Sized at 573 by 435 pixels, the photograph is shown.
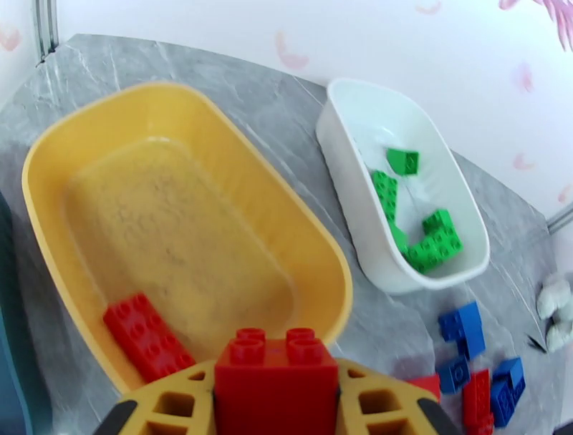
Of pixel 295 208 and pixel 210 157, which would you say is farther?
pixel 210 157

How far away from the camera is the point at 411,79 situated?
357 mm

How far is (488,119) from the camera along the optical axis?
14.81 inches

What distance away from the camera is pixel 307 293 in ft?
0.749

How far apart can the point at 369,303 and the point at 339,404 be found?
0.707 feet

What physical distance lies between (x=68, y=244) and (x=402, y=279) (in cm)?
26.9

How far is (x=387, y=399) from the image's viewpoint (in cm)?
6.1

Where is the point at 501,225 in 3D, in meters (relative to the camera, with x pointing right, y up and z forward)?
(0.388, -0.002, 0.411)

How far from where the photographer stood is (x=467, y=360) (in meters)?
0.255

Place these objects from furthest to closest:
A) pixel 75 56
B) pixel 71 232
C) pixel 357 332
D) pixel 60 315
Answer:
1. pixel 75 56
2. pixel 357 332
3. pixel 71 232
4. pixel 60 315

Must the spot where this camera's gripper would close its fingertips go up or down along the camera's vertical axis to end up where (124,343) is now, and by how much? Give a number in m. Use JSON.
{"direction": "down", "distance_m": 0.027}

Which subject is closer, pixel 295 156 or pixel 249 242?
pixel 249 242

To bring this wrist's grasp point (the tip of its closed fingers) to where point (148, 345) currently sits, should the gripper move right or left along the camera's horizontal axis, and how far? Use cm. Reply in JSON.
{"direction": "left", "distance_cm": 8.2}

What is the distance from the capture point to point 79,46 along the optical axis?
302mm

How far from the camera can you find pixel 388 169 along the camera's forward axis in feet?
1.158

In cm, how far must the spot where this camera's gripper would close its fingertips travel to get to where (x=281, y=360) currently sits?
3.1

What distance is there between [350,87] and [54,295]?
1.191 ft

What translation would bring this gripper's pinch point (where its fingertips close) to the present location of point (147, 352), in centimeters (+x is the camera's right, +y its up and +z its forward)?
(-8.3, -3.1, 7.0)

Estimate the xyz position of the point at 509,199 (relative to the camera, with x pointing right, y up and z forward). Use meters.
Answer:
(0.472, 0.050, 0.469)

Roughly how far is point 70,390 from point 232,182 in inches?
8.54

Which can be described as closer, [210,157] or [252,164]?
[252,164]

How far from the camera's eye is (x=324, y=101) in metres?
0.380

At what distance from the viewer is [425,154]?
0.349 metres

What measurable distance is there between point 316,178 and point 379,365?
0.642ft

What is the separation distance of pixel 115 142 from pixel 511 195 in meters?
0.684

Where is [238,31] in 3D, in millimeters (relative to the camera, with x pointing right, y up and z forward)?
(-53, 255, 333)

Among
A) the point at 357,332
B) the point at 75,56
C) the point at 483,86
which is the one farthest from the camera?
the point at 483,86
